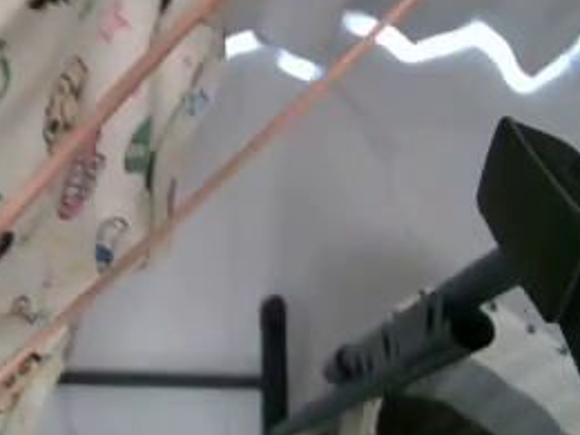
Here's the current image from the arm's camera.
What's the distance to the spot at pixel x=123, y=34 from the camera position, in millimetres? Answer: 367mm
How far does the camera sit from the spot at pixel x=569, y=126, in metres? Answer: 1.386m
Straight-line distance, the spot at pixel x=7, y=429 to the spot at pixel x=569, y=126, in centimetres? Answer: 116.0cm
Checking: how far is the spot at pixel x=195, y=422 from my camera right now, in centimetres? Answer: 115.9cm
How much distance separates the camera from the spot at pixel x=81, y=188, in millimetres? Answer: 414mm
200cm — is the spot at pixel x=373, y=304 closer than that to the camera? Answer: yes
